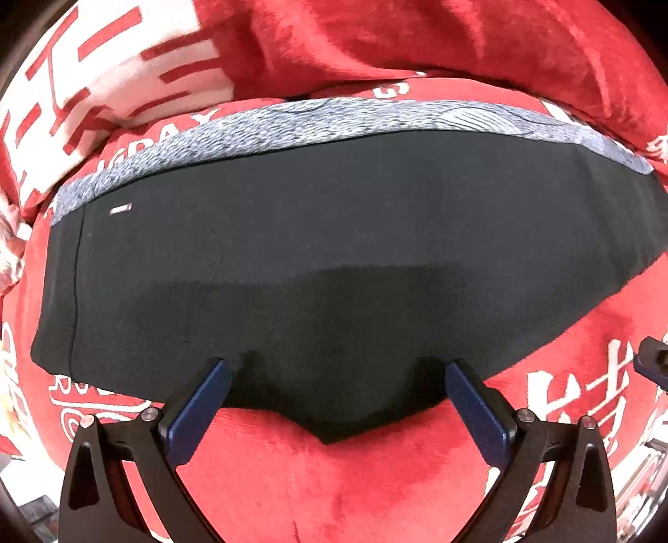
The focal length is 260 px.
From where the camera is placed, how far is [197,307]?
135mm

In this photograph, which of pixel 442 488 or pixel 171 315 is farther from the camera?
pixel 171 315

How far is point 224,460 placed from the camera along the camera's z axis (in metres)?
0.113

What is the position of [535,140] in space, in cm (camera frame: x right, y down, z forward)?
(17.5, -12.6, 14.8)

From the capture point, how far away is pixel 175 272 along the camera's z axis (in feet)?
0.460

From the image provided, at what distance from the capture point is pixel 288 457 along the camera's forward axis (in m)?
0.113

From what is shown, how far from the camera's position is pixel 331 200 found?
0.486 feet

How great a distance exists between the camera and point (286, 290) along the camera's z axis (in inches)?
5.37

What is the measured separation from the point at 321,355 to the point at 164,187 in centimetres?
15.9

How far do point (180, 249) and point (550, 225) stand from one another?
0.831 feet

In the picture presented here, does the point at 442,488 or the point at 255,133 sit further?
the point at 255,133

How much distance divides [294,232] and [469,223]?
105 mm

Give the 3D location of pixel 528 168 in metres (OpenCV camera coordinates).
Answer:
(0.149, -0.090, 0.143)

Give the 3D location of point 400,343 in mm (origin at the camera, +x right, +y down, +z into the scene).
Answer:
(33, 29, 125)

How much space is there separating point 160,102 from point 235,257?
0.635ft

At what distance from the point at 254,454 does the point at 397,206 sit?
16.2cm

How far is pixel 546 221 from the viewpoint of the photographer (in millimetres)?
134

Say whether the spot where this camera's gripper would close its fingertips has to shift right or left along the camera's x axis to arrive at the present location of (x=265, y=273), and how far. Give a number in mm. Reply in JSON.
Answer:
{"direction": "left", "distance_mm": 38}

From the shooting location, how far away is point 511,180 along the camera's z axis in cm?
14.2

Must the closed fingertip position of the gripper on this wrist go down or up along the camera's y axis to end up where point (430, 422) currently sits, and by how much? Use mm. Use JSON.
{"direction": "down", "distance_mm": 36}

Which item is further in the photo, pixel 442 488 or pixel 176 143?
pixel 176 143

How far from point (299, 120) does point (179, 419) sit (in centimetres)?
17.1

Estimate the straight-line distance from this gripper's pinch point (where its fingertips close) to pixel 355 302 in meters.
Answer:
0.028

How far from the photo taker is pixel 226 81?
0.534 ft

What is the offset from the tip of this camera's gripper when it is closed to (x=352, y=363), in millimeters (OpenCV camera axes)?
(9, 4, -7)
